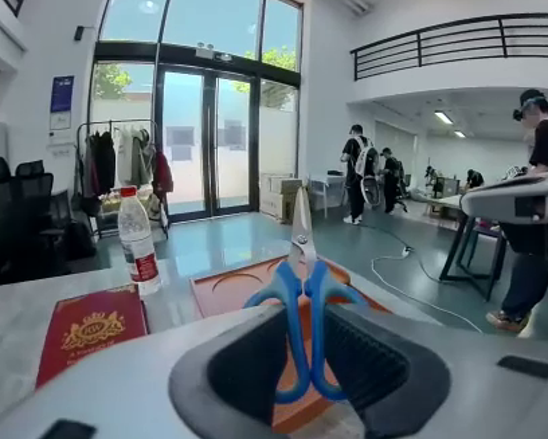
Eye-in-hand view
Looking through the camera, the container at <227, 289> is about 0.33 meters away.
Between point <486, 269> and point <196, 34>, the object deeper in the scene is point <196, 34>.
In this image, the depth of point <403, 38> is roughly 2.55 meters.
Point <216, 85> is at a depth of 2.87 meters.
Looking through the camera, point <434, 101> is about 3.23 meters away.
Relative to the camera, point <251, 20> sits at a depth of 2.74 meters.
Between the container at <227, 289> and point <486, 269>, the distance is 2.58 meters.
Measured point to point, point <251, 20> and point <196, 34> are 1.09 meters apart.
